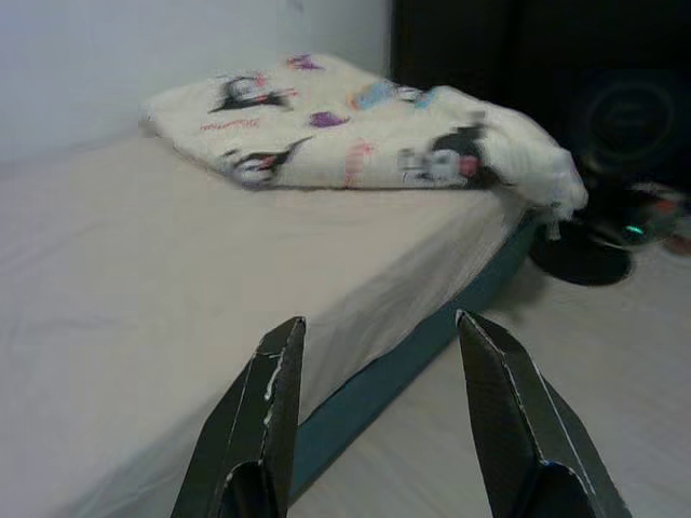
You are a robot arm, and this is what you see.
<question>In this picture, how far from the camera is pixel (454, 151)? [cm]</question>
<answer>Around 87.6 cm.</answer>
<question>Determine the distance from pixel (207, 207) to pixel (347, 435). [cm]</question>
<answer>Looks like 54.3 cm.</answer>
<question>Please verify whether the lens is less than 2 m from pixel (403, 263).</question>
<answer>Yes</answer>
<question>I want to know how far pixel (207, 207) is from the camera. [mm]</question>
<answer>893 mm or so.</answer>
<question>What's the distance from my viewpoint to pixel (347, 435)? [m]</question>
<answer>Roughly 0.899 m from the viewpoint.</answer>
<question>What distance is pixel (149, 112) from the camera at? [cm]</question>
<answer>The depth is 113.2 cm.</answer>
